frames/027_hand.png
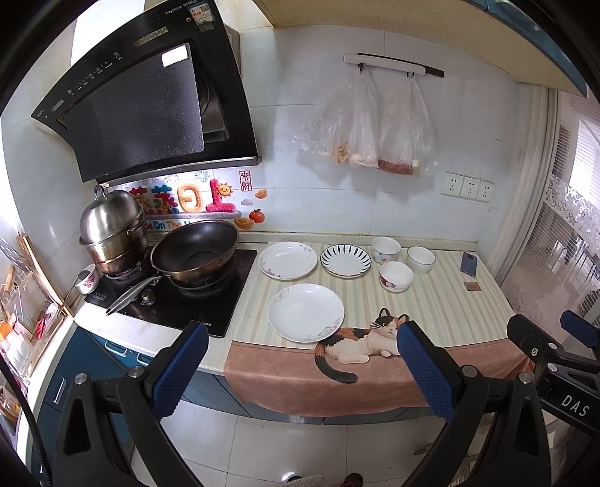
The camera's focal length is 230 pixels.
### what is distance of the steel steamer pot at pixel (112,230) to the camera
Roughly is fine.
Close to 596 mm.

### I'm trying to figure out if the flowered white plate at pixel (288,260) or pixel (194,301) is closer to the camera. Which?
Pixel (194,301), it seems.

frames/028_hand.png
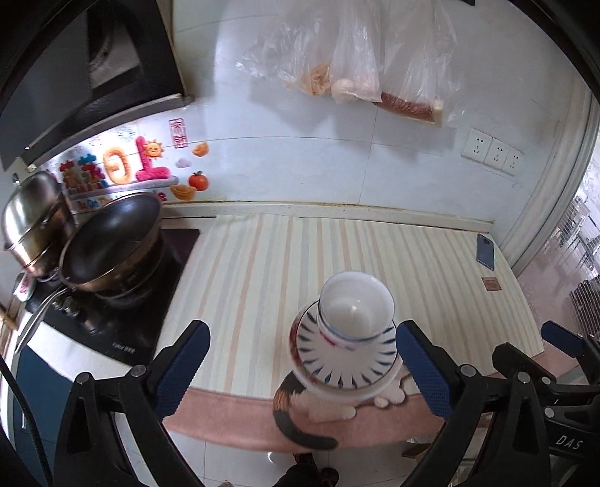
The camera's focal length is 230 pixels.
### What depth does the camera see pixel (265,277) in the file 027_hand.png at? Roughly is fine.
About 772 mm.

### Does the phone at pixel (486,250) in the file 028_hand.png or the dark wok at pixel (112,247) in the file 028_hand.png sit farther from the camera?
The phone is the more distant one.

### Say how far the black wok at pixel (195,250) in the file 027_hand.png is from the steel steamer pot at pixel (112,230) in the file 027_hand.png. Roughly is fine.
That's roughly 330 mm.

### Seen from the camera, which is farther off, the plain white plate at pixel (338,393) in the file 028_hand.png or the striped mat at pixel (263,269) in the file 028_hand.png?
It's the striped mat.

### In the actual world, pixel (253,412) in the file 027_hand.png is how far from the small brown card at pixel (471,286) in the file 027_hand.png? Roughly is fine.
~1053 mm

